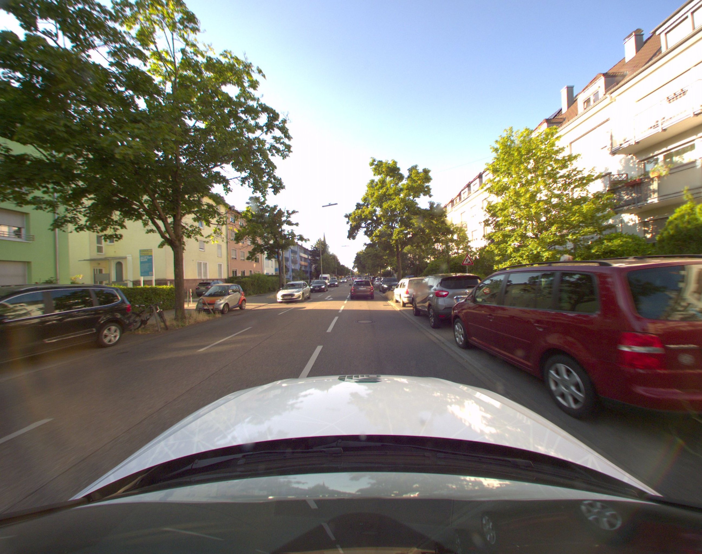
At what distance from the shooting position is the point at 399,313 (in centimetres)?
1127

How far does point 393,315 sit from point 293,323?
397cm

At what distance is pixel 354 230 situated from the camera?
1923cm

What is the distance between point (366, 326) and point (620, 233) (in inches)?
543

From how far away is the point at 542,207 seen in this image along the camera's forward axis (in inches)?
457

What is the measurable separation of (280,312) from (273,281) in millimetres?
22134

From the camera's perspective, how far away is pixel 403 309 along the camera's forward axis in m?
12.5

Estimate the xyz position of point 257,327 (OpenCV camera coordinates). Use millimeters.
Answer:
(-3294, 1722, 8806)

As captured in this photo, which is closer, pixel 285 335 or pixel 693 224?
pixel 285 335

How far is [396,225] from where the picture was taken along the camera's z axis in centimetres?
1930

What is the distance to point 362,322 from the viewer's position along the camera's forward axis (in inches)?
358

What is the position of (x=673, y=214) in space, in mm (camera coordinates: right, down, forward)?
(11350, -2138, 9384)

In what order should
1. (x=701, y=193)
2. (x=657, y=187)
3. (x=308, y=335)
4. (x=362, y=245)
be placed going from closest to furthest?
(x=308, y=335), (x=701, y=193), (x=657, y=187), (x=362, y=245)

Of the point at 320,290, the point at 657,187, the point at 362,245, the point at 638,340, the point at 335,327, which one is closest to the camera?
the point at 638,340

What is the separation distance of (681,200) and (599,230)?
274cm

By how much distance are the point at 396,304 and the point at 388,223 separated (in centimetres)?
586

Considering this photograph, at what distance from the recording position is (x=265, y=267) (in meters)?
52.9

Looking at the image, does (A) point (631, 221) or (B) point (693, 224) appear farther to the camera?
(A) point (631, 221)

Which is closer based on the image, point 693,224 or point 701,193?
point 693,224

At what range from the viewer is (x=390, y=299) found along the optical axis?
17.8m

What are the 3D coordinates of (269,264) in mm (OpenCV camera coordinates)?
(-18133, -2282, 55275)

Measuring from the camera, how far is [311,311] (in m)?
12.6

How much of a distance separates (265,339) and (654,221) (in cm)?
1816
